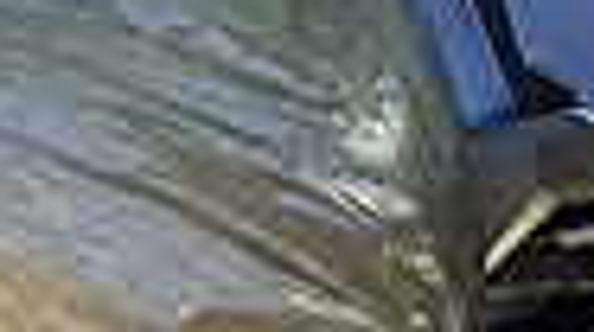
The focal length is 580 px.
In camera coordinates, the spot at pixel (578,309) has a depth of 0.47 m.
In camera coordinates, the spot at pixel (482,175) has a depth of 0.30 m.
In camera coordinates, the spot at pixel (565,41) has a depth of 0.53 m.
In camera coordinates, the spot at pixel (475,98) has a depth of 0.53 m.
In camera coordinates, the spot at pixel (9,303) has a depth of 0.12 m.
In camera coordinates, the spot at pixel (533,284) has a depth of 0.29 m.
